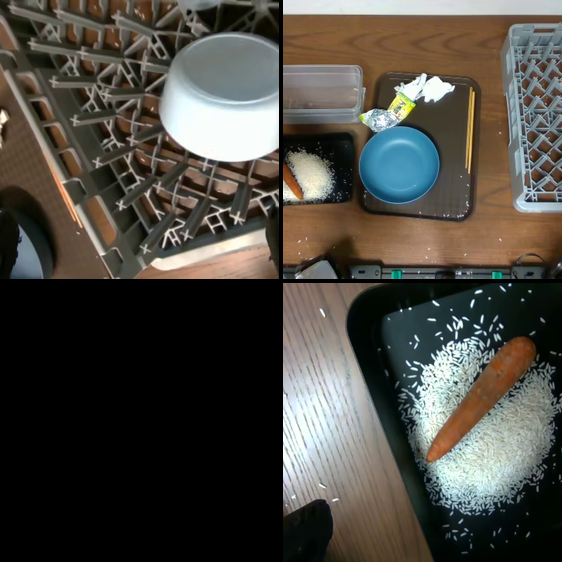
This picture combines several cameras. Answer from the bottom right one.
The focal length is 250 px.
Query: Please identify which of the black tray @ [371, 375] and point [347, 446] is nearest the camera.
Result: The black tray @ [371, 375].
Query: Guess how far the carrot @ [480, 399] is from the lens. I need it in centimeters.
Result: The depth is 19.8 cm.
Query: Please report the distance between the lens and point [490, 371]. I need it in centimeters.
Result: It's about 19.4 cm away.
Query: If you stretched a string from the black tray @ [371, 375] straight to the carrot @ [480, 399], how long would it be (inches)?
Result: Estimated: 3.4 in.
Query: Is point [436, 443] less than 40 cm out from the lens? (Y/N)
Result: Y
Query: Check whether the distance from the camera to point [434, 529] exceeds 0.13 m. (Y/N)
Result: Y
